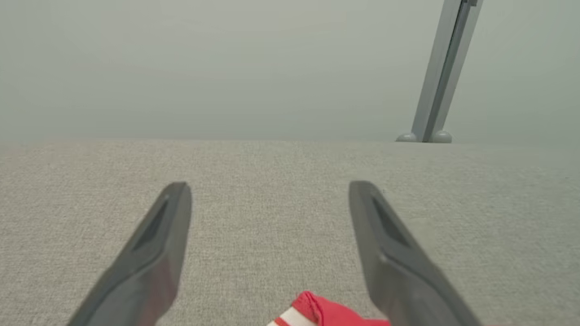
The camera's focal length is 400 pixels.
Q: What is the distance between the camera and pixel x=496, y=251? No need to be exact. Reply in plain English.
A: Pixel x=496, y=251 has a depth from the camera of 11 inches.
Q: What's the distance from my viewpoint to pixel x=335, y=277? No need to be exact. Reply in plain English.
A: The estimated depth of pixel x=335, y=277 from the camera is 10 inches.
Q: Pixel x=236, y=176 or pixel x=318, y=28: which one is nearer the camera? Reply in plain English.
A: Of pixel x=236, y=176 and pixel x=318, y=28, the lower depth value goes to pixel x=236, y=176.
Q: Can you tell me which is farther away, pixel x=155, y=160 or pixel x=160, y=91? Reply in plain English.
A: Checking pixel x=155, y=160 against pixel x=160, y=91, the farther from the camera turns out to be pixel x=160, y=91.
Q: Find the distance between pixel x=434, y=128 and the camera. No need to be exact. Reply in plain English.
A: In this image, the depth of pixel x=434, y=128 is roughly 30 inches.
